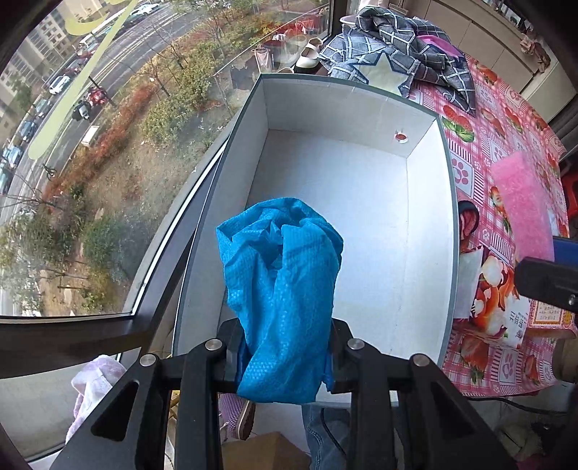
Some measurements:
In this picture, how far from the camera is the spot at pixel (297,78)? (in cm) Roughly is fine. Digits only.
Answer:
19
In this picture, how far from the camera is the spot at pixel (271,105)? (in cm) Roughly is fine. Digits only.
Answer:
23
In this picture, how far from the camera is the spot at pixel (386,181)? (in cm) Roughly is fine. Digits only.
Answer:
25
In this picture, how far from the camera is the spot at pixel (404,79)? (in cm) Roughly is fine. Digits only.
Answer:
27
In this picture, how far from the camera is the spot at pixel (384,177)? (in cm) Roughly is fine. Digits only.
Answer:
25
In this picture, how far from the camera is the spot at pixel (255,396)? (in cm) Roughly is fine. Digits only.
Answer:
6
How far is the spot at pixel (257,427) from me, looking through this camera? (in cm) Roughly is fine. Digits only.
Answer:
65
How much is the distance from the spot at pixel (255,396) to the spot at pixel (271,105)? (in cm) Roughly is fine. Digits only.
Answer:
28
